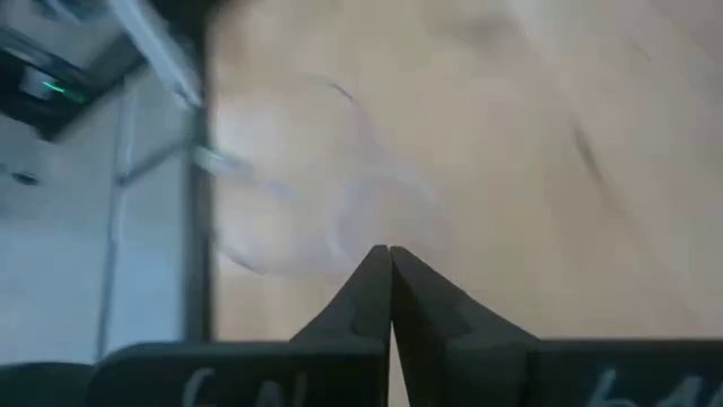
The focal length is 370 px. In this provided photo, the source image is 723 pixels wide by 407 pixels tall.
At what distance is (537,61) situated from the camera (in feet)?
0.602

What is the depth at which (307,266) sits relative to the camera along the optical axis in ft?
0.718

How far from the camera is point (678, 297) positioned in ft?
0.427

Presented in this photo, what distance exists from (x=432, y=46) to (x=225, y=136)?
179mm

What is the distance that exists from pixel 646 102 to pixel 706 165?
0.111 feet

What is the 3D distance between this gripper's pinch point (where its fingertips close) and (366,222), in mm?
99

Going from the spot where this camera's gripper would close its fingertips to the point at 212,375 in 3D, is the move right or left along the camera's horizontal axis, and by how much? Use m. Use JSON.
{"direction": "left", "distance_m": 0.024}

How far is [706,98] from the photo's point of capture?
0.470 feet

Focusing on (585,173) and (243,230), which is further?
(243,230)

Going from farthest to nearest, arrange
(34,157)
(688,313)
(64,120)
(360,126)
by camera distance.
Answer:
(34,157) > (64,120) > (360,126) > (688,313)

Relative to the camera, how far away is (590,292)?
0.144 metres

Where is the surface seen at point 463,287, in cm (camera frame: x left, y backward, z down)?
(-4.8, -16.9, 3.9)

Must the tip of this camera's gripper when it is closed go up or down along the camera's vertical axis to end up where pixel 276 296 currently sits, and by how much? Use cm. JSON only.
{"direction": "down", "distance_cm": 3.8}

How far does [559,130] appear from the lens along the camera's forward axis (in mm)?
168

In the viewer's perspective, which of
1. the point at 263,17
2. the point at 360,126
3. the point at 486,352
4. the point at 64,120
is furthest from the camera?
the point at 64,120

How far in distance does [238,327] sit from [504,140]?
0.624 ft

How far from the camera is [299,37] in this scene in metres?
0.291

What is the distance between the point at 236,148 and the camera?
291mm

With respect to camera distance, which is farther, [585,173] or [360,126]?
[360,126]

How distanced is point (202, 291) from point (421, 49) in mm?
214

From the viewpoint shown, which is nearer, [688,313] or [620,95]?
[688,313]

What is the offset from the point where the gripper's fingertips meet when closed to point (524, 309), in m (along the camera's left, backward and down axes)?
(-0.059, -0.045, 0.026)

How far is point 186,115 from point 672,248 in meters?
0.354

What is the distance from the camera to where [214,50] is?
1.171 feet

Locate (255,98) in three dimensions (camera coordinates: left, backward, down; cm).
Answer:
(8.4, -29.7, -8.5)

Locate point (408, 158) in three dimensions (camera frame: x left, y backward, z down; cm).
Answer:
(-2.7, -20.6, -2.5)
